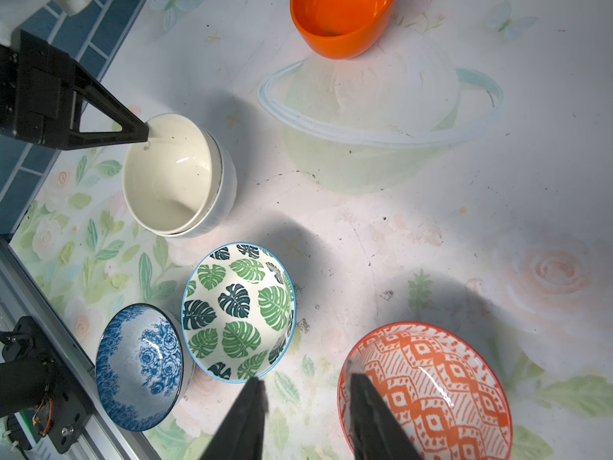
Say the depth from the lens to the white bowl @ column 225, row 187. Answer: 10.6 inches.
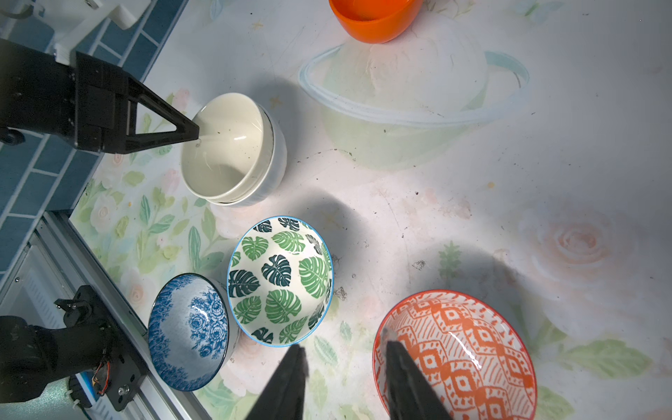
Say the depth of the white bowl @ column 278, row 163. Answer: 10.4 inches.
